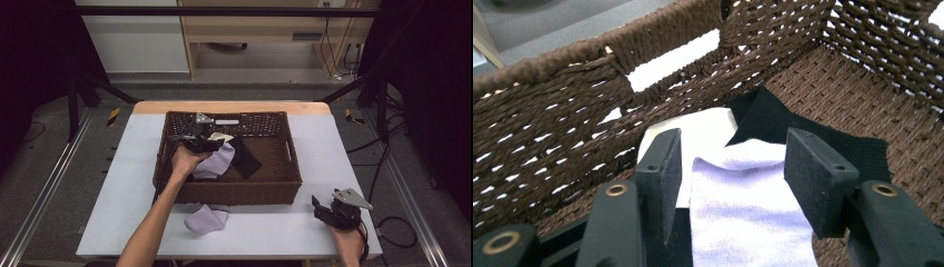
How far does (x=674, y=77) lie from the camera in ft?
0.602

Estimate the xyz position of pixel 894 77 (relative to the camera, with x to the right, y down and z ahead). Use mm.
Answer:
(184, -56, 237)

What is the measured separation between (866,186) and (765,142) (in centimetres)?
9.3

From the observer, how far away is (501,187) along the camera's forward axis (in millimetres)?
148

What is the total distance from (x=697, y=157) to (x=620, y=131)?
0.063 metres

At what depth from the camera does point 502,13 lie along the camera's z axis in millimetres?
1409

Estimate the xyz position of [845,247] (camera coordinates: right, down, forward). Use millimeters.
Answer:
(97, 81, 170)

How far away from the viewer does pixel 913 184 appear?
0.194 m

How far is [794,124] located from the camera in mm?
175

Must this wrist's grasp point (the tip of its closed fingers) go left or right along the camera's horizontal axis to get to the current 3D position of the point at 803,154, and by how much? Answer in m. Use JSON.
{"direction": "right", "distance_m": 0.025}

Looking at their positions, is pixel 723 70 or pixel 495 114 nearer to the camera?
pixel 495 114

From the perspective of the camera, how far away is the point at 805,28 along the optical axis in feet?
0.806

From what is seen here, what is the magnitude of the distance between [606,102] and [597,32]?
1394 mm

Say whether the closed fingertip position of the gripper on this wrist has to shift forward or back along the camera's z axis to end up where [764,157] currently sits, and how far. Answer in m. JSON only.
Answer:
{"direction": "forward", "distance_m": 0.034}

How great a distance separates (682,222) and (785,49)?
0.640 ft

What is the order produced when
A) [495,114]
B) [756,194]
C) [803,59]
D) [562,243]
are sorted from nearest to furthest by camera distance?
[562,243], [495,114], [756,194], [803,59]

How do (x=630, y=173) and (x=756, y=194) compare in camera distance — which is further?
(x=630, y=173)

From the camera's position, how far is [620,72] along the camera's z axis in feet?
0.477

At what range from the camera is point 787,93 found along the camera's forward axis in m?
0.244

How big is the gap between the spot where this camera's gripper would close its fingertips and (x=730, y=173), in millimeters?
46

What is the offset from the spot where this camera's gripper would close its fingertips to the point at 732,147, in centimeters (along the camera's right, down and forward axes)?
(0.5, 0.1, 3.8)

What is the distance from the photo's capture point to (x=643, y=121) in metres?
0.181

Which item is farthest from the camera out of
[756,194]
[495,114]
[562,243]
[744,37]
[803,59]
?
[803,59]

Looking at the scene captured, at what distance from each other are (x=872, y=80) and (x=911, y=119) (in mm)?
54

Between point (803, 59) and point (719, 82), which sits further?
point (803, 59)

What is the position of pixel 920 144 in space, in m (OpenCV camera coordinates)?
(0.187, 0.009, 0.212)

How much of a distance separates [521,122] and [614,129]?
54mm
